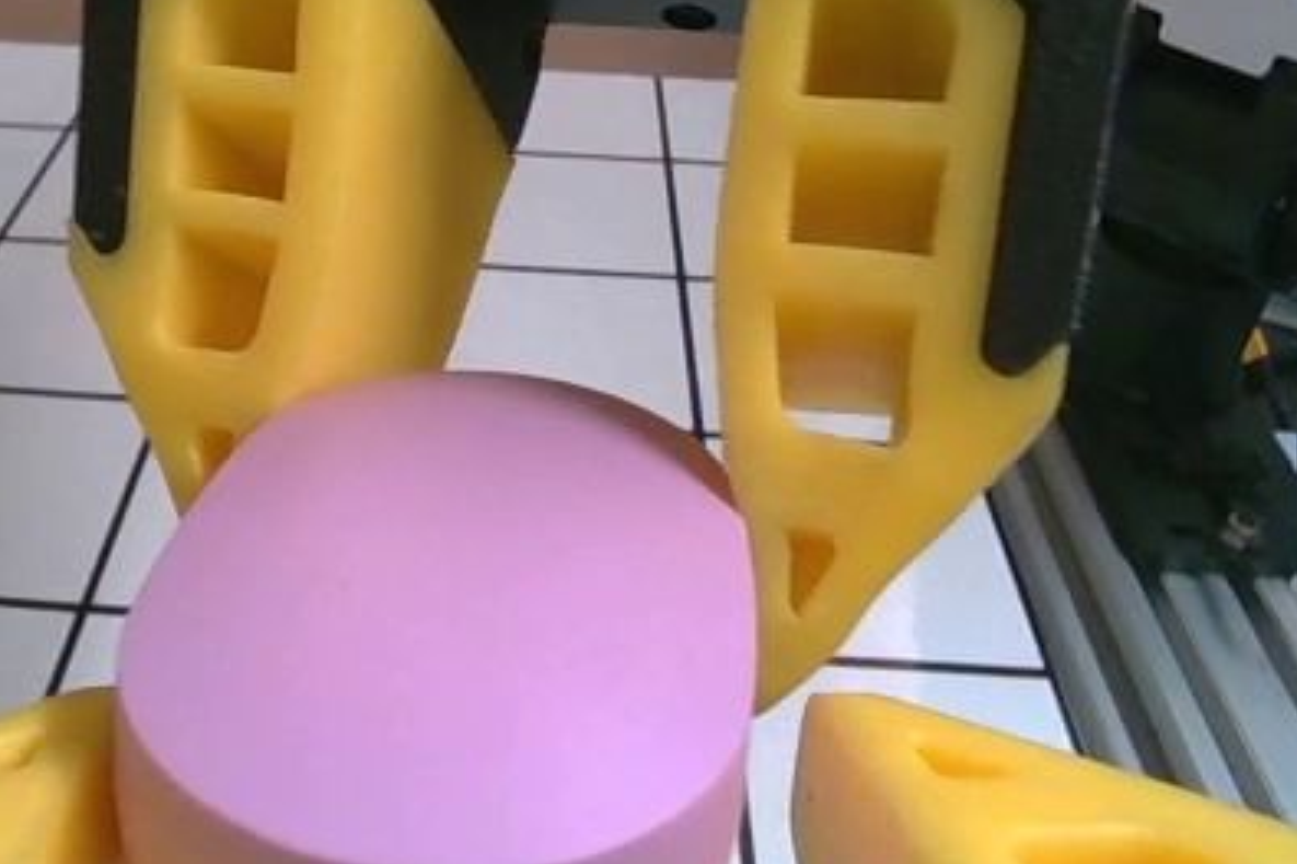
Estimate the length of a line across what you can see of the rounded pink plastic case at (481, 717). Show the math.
Physical size ≈ 3.6 cm
Edges: (119, 717), (750, 717)
Size in the image = 750 - 119 = 631 px
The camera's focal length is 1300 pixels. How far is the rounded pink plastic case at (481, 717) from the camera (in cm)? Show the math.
Depth = focal length * physical size / size in the image = 1300 * 3.6 / 631 = 7.4 cm
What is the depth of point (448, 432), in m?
0.099
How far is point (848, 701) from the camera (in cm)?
8.6
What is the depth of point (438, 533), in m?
0.087
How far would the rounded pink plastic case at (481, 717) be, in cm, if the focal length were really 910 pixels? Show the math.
Depth = focal length * physical size / size in the image = 910 * 3.6 / 631 = 5.2 cm
